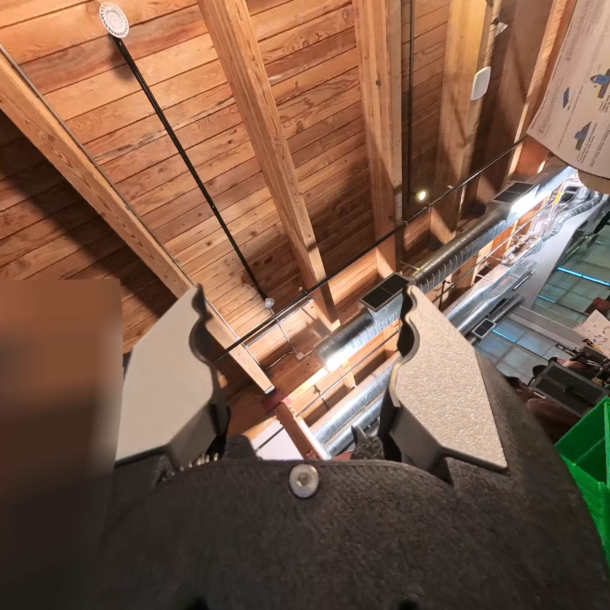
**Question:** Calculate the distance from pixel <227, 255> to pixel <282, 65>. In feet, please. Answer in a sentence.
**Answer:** It's about 5.3 feet.

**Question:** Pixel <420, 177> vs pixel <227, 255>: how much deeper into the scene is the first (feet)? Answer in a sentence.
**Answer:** The gap is 3.4 feet.

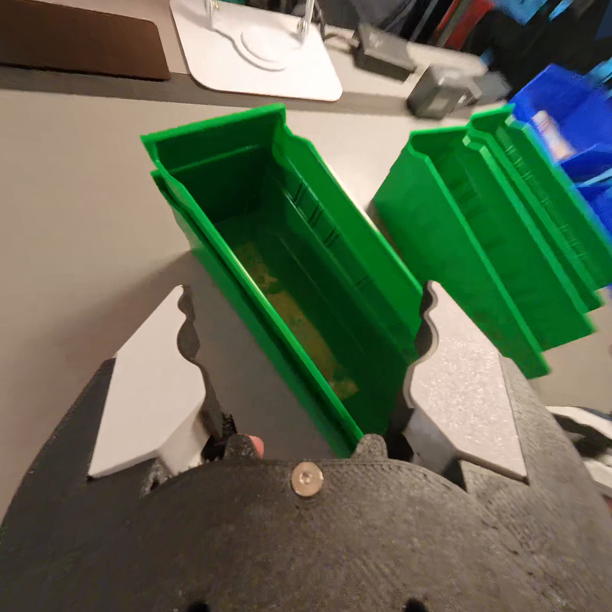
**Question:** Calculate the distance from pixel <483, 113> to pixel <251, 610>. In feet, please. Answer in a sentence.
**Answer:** It's about 1.6 feet.

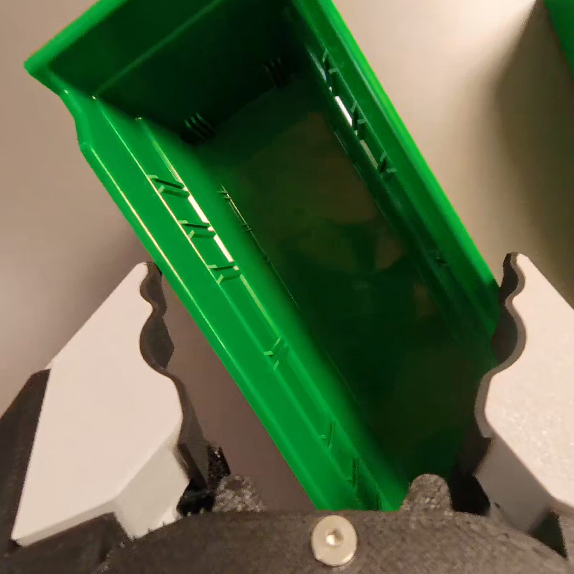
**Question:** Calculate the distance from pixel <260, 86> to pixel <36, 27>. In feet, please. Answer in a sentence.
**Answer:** It's about 0.6 feet.

